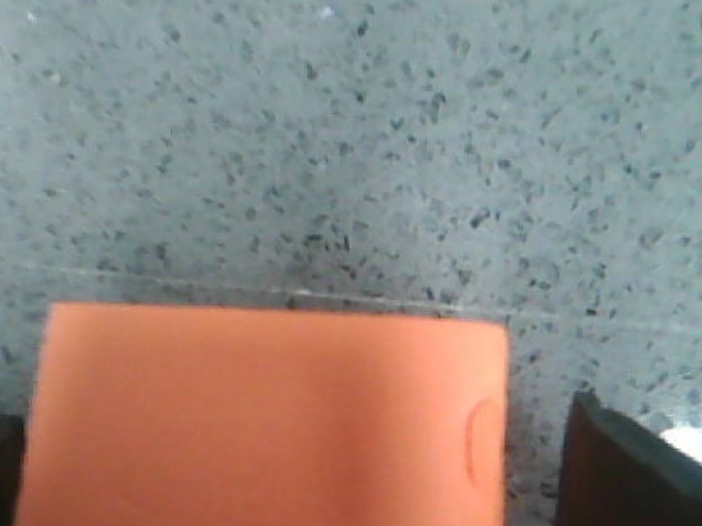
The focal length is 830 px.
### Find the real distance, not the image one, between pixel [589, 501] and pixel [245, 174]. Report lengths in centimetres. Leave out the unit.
10.1

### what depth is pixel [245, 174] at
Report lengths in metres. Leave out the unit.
0.176

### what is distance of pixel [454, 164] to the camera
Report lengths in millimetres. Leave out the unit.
171

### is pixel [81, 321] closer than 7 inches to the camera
yes

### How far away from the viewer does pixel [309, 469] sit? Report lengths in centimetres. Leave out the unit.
10.0

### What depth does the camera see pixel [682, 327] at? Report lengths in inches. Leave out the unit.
6.2

